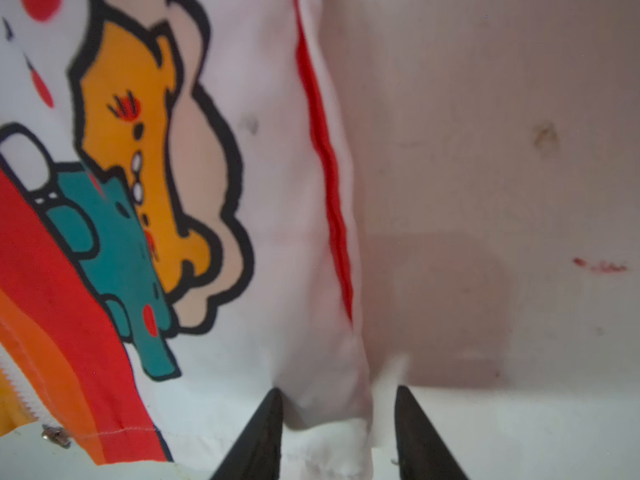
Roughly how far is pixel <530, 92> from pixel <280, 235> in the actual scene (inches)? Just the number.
2.7

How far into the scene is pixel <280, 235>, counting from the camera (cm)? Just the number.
7.5

